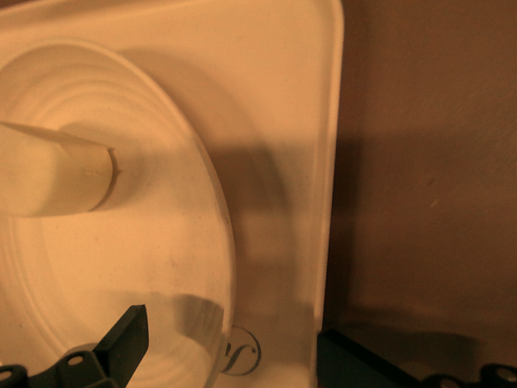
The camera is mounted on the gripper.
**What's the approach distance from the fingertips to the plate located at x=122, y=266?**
For the fingertips to be even with the plate located at x=122, y=266, the arm must advance 0.009 m.

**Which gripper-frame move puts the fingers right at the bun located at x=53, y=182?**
The fingertips will meet the bun located at x=53, y=182 after a gripper-frame move of 0.080 m to the left, 0.068 m up and 0.020 m back.

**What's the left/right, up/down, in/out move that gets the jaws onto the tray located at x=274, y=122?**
The three-part move needed to put the fingertips on the tray located at x=274, y=122 is 0.017 m to the right, 0.093 m up and 0.024 m back.

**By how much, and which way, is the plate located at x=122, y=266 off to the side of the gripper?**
The side offset from the fingertips to the plate located at x=122, y=266 works out to 0.065 m to the left.

